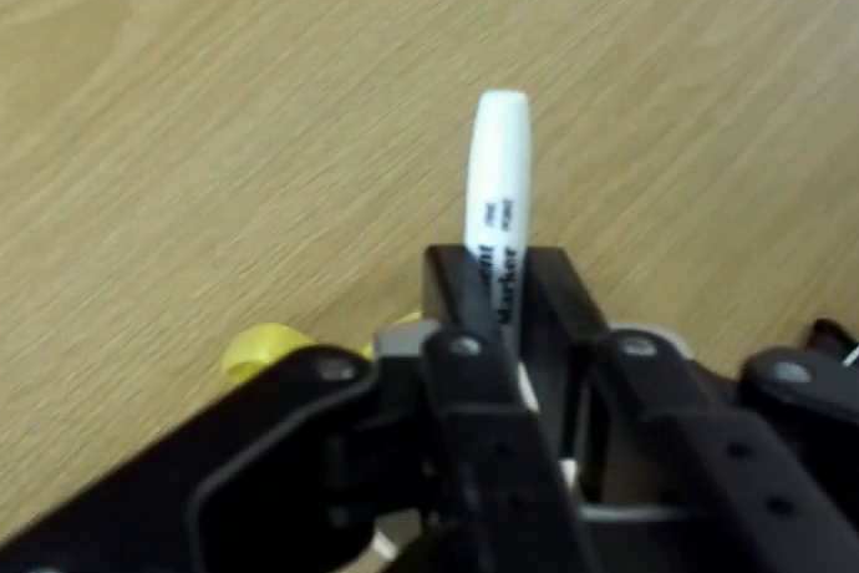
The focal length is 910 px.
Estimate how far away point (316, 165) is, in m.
0.453
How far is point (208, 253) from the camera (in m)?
0.422
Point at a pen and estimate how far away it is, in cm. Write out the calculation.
Pixel: (501, 167)
Edges: (466, 205), (529, 209)
Size in the image = √((529 - 466)² + (209 - 205)²) = 63 px
Actual size ≈ 1.1 cm
Depth = focal length × actual size / size in the image = 910 × 1.1 / 63 = 15.9 cm
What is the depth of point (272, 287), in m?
0.430
